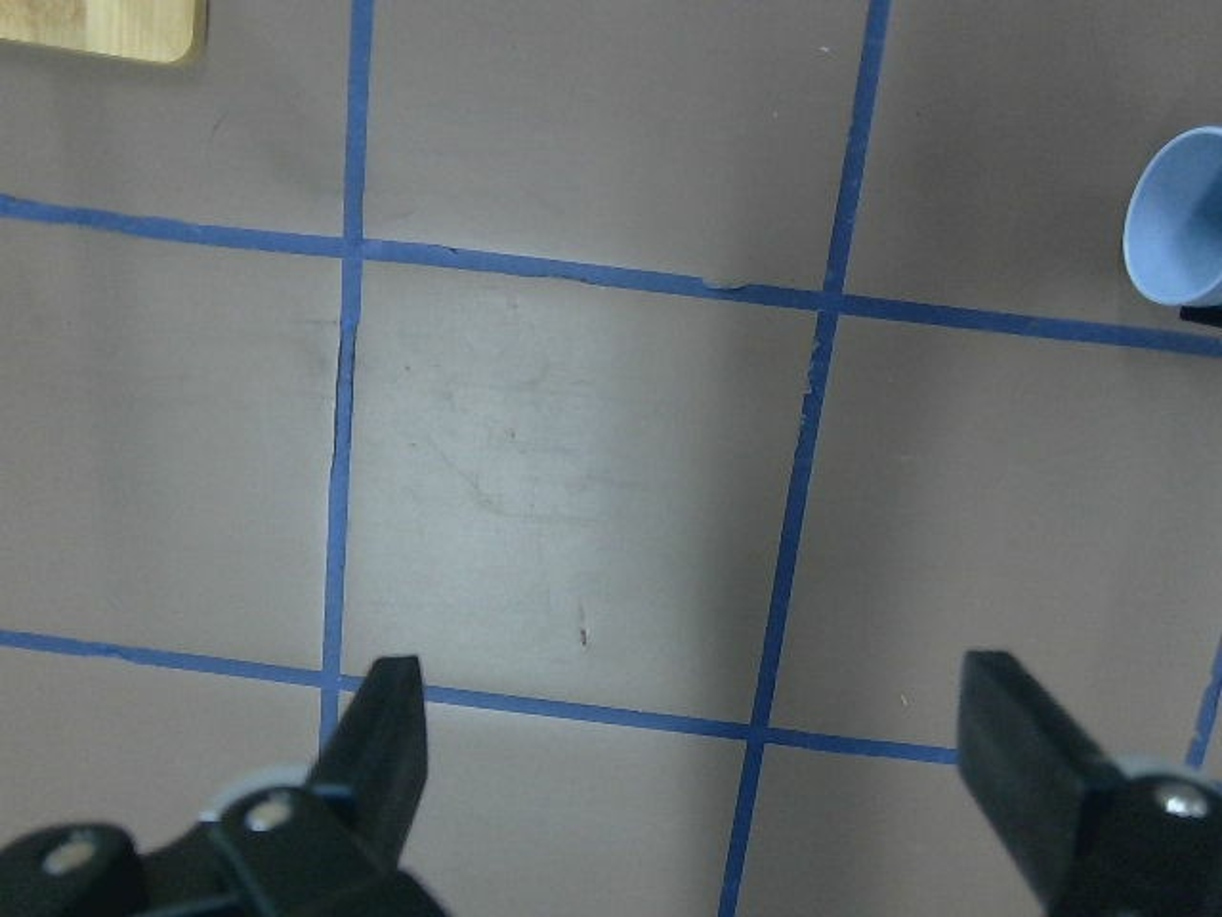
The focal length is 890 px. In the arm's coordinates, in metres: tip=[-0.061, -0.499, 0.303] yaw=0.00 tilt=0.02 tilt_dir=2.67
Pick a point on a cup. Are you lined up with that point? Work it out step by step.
Cup: pixel (1173, 224)
Where the gripper would land: (673, 414)
Error right in the image: about 0.232 m
Error up in the image: about 0.090 m
Image right, in the arm's axes = (cos(yaw), sin(yaw)) = (cos(0.00), sin(0.00)) = (1.000, 0.000)
Image up, in the arm's axes = (-sin(yaw), cos(yaw)) = (0.000, 1.000)
Move = error right * image right + error up * image up = 0.232 * (1.000, 0.000) + 0.090 * (0.000, 1.000) = (0.232, 0.090) m
Target = tip + move = (-0.061, -0.499) + (0.232, 0.090) = (0.171, -0.409) m
Length of the move = sqrt(0.232^2 + 0.090^2) = 0.249 m
Lined up (within 0.02 m)? 0.249 >= 0.02, so no
